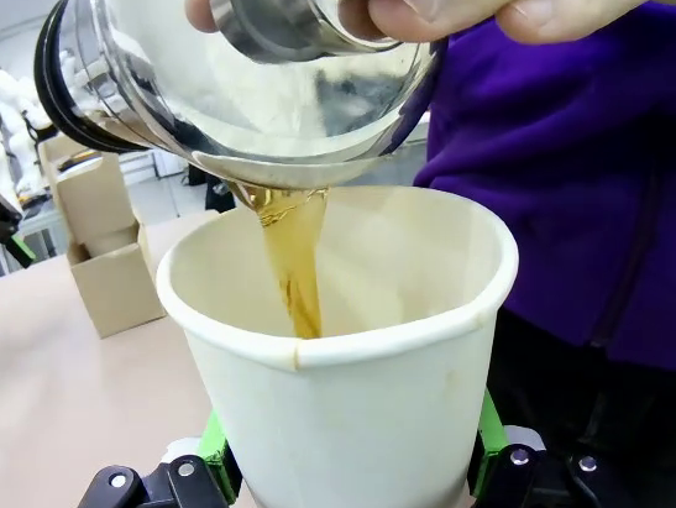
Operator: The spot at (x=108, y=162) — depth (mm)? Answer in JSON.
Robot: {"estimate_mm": 465}
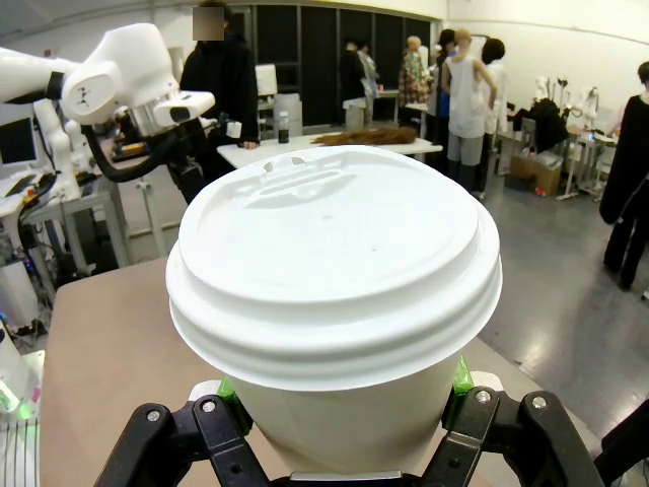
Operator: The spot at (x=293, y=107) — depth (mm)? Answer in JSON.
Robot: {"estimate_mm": 4612}
